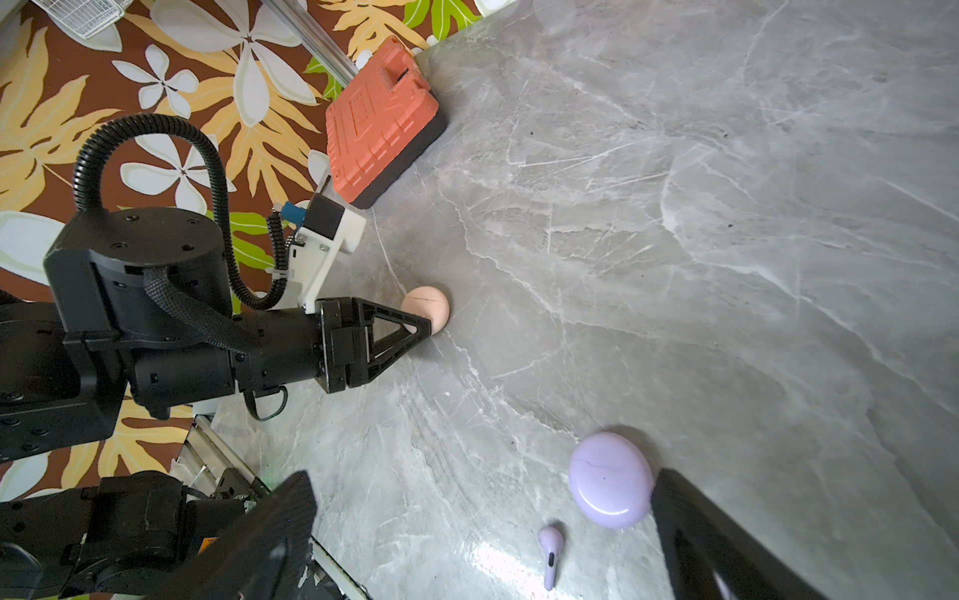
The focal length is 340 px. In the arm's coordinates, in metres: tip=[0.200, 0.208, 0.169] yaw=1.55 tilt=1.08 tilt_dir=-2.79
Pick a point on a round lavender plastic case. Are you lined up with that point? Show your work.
Round lavender plastic case: pixel (611, 476)
Spot straight below the gripper: (614, 495)
Offset right in the picture ≈ 0.001 m
Offset up in the picture ≈ 0.009 m
Picture right, in the arm's axes = (cos(yaw), sin(yaw)) = (cos(1.55), sin(1.55)) = (0.021, 1.000)
Picture up, in the arm's axes = (-sin(yaw), cos(yaw)) = (-1.000, 0.021)
Move = offset right · picture right + offset up · picture up = 0.001 · (0.021, 1.000) + 0.009 · (-1.000, 0.021) = (-0.009, 0.001) m
Goal = tip + move = (0.200, 0.208) + (-0.009, 0.001) = (0.191, 0.209) m
Length of the move = √((-0.009)² + 0.001²) = 0.009 m
Lined up (within 0.02 m)? 0.009 < 0.02, so yes
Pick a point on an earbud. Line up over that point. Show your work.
Earbud: pixel (551, 538)
Spot straight below the gripper: (614, 495)
Offset right in the picture ≈ -0.046 m
Offset up in the picture ≈ -0.023 m
Picture right, in the arm's axes = (cos(yaw), sin(yaw)) = (cos(1.55), sin(1.55)) = (0.021, 1.000)
Picture up, in the arm's axes = (-sin(yaw), cos(yaw)) = (-1.000, 0.021)
Move = offset right · picture right + offset up · picture up = -0.046 · (0.021, 1.000) + (-0.023) · (-1.000, 0.021) = (0.022, -0.046) m
Goal = tip + move = (0.200, 0.208) + (0.022, -0.046) = (0.222, 0.162) m
Length of the move = √(0.022² + (-0.046)²) = 0.051 m
Lined up before the move (within 0.02 m)? 0.051 ≥ 0.02, so no
